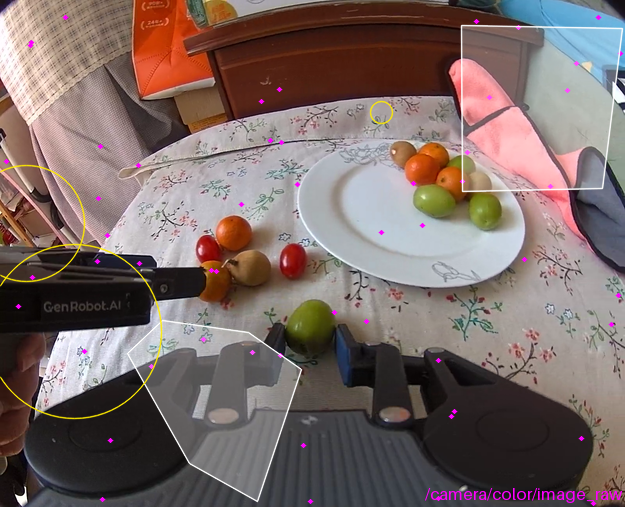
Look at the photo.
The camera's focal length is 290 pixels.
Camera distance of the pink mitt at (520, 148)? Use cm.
26.1
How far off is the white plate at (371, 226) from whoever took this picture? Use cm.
22.9
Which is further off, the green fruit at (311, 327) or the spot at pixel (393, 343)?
spot at pixel (393, 343)
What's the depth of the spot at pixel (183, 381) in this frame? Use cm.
7.1
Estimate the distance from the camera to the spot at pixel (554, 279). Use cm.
17.3
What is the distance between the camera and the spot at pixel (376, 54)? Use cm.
29.5
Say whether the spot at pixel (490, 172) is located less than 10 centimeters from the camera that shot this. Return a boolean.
False
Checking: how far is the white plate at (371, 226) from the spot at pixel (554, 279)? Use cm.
16.5
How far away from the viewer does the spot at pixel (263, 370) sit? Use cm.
9.4
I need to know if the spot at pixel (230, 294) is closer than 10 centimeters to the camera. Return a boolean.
False
